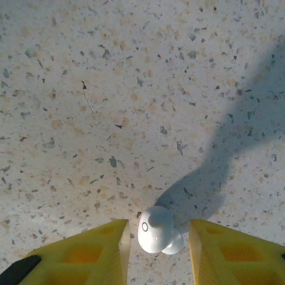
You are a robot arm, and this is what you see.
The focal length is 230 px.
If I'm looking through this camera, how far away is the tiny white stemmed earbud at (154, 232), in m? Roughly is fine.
0.10 m.

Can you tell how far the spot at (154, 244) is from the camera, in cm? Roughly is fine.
10 cm.

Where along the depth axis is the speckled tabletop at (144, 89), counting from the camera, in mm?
99 mm.

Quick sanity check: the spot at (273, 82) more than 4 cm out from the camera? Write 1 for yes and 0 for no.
1

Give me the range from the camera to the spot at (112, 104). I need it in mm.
98 mm.

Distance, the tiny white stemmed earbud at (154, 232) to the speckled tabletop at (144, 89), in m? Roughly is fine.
0.06 m.

